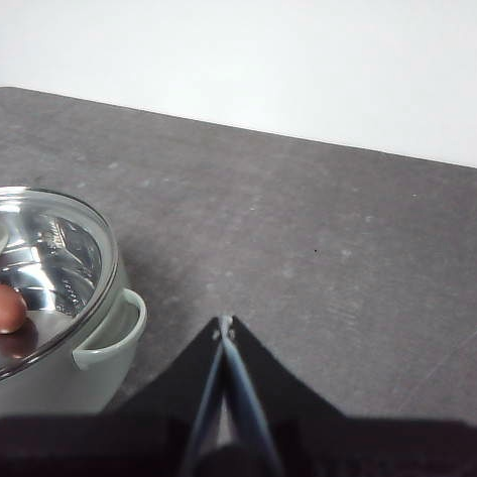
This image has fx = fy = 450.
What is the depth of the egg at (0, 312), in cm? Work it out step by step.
True size ≈ 4.5 cm
Edge pixels: (0, 284), (0, 333)
Size in the image = 333 − 284 = 49 px
Depth = focal length × true size / size in the image = 450 × 4.5 / 49 = 41.3 cm
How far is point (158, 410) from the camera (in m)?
0.08
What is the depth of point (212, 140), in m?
0.83
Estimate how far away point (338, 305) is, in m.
0.53
